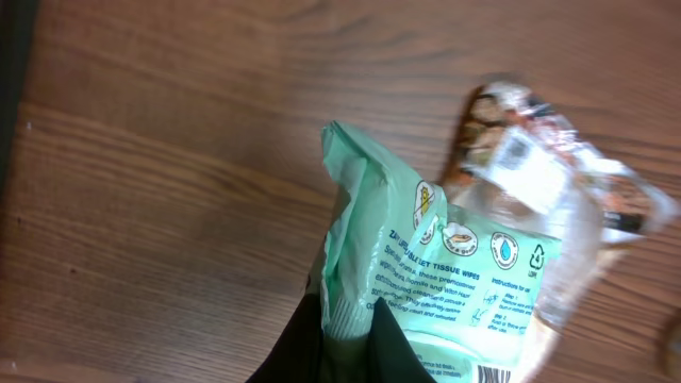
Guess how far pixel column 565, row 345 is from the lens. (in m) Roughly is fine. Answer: Close to 0.28 meters.
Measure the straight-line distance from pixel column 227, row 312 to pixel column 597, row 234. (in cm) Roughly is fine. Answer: It's about 27 centimeters.
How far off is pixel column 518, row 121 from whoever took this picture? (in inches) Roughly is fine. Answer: The camera is 9 inches from pixel column 518, row 121.
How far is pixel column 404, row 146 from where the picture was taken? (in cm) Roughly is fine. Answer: Approximately 24 centimeters.
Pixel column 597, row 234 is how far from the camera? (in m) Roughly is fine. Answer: Somewhere near 0.24 meters.
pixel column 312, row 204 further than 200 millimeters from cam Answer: Yes
